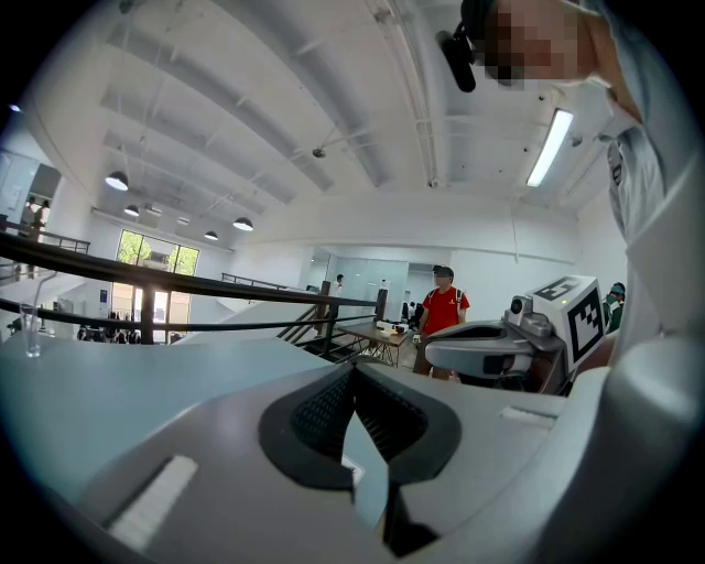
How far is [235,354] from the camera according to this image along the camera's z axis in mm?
570

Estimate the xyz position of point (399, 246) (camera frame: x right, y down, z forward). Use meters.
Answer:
(0.953, -0.686, 3.193)

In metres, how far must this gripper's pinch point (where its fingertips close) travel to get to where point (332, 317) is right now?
1.577

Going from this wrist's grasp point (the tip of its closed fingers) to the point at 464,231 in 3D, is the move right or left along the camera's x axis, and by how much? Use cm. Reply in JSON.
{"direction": "right", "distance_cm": 198.1}

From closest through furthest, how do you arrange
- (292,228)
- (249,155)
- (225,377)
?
(225,377) < (249,155) < (292,228)

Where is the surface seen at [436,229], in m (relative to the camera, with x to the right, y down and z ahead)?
(1.567, -0.937, 2.786)

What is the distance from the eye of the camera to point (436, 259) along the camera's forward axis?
4291 mm

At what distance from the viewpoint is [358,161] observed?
2.648 m

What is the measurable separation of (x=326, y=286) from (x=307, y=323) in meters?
2.353

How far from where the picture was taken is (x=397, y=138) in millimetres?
2166

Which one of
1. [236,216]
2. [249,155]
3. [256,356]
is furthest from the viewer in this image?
[236,216]

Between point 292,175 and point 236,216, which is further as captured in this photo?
point 236,216

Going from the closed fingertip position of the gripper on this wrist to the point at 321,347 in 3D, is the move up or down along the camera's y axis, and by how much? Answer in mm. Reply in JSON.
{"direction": "down", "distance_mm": 1111}

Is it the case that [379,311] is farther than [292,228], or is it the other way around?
[292,228]

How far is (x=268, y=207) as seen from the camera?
5.161m

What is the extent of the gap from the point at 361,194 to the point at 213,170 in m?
4.005

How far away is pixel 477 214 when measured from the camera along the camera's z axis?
2.442 m

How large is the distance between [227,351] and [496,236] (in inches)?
140.98

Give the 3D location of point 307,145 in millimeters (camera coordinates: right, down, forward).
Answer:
(-882, -2749, 2786)

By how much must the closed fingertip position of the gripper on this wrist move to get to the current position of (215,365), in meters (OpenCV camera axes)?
(-0.477, 0.240, 0.333)

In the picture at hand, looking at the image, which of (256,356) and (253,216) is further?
(253,216)

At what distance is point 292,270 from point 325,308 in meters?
1.631

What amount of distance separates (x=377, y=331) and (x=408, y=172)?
305.7cm

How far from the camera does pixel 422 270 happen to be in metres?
5.108

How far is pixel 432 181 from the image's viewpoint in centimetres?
268.1

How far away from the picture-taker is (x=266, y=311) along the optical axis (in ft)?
8.081

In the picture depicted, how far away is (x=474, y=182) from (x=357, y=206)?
8.239ft
